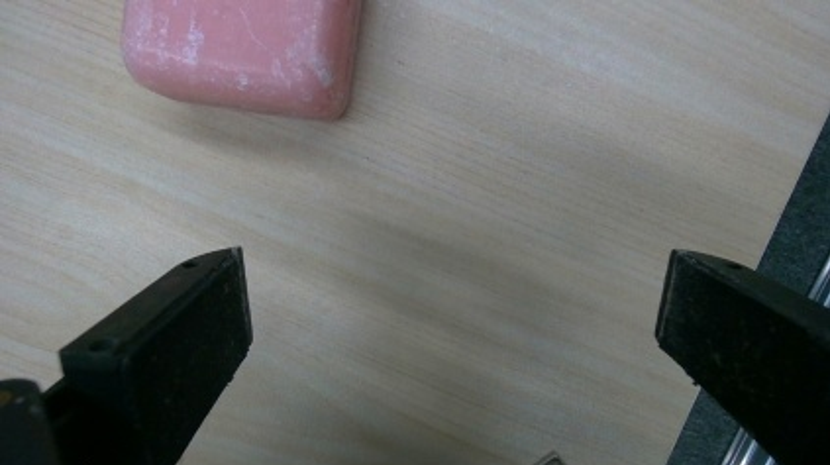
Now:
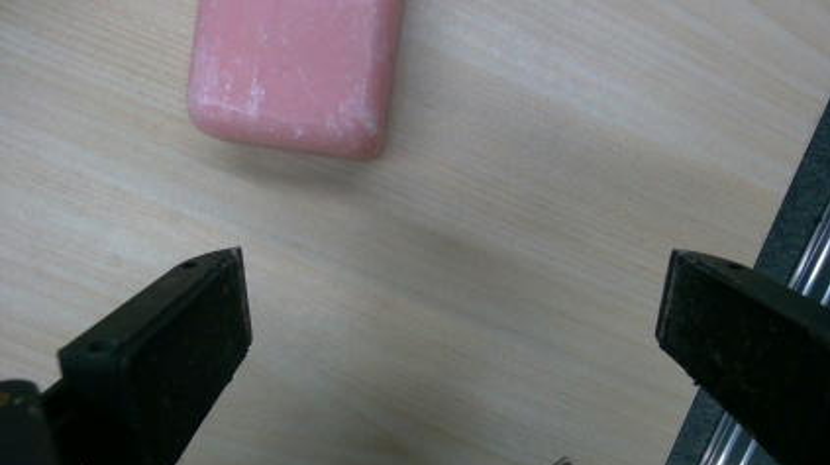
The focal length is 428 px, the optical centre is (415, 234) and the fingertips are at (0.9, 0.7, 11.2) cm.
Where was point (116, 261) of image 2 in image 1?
[67, 233]
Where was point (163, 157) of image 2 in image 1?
[116, 122]
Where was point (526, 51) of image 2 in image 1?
[508, 1]
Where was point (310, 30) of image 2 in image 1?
out of view
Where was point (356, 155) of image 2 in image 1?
[311, 111]
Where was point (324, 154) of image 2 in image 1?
[279, 111]
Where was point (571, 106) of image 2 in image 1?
[560, 60]
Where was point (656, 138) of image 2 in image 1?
[656, 95]
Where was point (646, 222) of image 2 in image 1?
[646, 192]
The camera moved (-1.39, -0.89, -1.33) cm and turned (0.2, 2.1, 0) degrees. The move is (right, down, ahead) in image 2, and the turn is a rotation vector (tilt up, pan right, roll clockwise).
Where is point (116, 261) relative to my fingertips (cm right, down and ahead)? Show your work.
In image 1: (67, 233)
Lens distortion: small
Corrected for the turn = (67, 233) rotated by (-0.2, -2.1, 0) degrees = (40, 234)
Shift in x = 40 - 116 = -76 px
Pixels from centre = 40 - 415 = -375 px
Depth = (focal length × move right - pixels from centre × move ahead) / shift = (428 × (-1.39) - (-375) × (-1.33)) / (-76) = (-594.92 - 498.75) / (-76) = -1093.67 / (-76) = 14.4 cm
Right of the camera = (x - centre x) × depth / focal length = (116 - 415) × 14.4 / 428 = -10.1 cm
Down from the camera = (y - centre y) × depth / focal length = (261 - 234) × 14.4 / 428 = 0.9 cm
From the fingertips = (right, down, depth) - fingertips = (-10.1, 0.9, 14.4) - (0.9, 0.7, 11.2) = (-11.0, 0.2, 3.2) cm
Between the fingers? no
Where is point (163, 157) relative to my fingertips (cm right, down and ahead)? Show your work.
In image 1: (116, 122)
Lens distortion: small
Corrected for the turn = (116, 122) rotated by (-0.2, -2.1, 0) degrees = (92, 121)
Shift in x = 92 - 163 = -71 px
Pixels from centre = 92 - 415 = -323 px
Depth = (focal length × move right - pixels from centre × move ahead) / shift = (428 × (-1.39) - (-323) × (-1.33)) / (-71) = (-594.92 - 429.59) / (-71) = -1024.51 / (-71) = 14.4 cm
Right of the camera = (x - centre x) × depth / focal length = (163 - 415) × 14.4 / 428 = -8.5 cm
Down from the camera = (y - centre y) × depth / focal length = (157 - 234) × 14.4 / 428 = -2.6 cm
From the fingertips = (right, down, depth) - fingertips = (-8.5, -2.6, 14.4) - (0.9, 0.7, 11.2) = (-9.4, -3.3, 3.2) cm
Between the fingers? no
